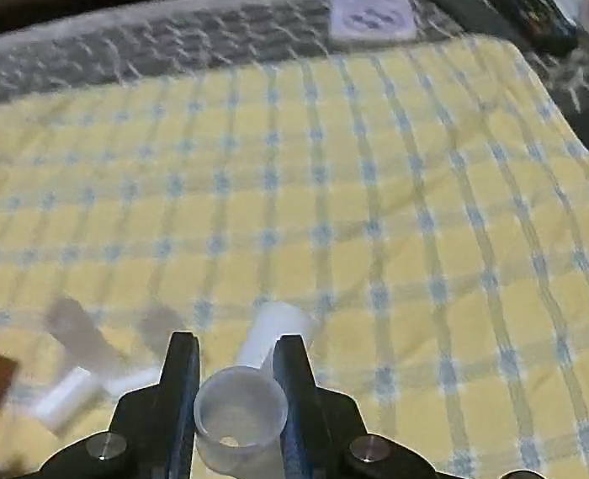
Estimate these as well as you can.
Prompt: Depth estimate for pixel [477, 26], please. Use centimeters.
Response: 41.6 cm.

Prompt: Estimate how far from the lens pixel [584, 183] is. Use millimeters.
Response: 283 mm.

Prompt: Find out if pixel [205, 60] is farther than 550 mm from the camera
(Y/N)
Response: N.

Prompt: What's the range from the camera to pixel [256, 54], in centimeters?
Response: 42.8 cm.

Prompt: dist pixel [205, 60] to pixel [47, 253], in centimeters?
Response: 23.2 cm.

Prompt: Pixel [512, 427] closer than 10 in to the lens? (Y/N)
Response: Y.

